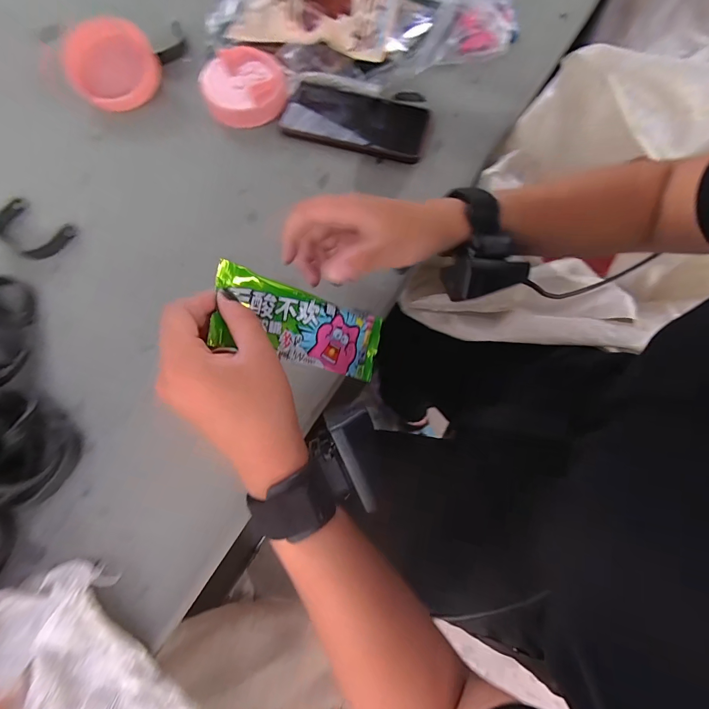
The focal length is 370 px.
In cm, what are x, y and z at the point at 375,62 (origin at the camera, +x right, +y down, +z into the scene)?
(2.4, -33.7, 42.3)

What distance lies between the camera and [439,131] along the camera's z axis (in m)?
0.42

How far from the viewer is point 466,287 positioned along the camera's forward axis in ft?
0.91

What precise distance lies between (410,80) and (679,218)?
1.097ft

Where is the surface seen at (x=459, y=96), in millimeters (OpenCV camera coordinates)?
(128, -315, 447)

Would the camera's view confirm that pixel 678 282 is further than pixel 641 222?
Yes

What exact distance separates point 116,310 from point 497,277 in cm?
37.0

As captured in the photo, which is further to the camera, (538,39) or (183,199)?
(538,39)

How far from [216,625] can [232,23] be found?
0.71 meters

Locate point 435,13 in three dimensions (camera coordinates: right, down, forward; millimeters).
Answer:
(99, -416, 447)

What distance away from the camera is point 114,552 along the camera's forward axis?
28.3 centimetres

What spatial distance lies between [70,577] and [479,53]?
2.146 feet

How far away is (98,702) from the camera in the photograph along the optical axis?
24.9 cm

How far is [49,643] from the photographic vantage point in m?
0.24

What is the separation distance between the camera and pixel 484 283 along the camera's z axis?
27.8 centimetres

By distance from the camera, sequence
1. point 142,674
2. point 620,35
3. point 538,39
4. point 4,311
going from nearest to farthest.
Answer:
point 142,674 < point 4,311 < point 538,39 < point 620,35

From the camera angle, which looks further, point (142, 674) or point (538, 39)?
point (538, 39)

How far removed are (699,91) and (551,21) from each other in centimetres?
23.4

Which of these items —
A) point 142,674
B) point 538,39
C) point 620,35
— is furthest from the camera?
point 620,35

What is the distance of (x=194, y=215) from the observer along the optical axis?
431 mm

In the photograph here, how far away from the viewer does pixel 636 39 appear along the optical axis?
0.88 meters

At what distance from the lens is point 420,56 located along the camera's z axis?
1.493 feet

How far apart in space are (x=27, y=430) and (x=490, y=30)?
0.62m
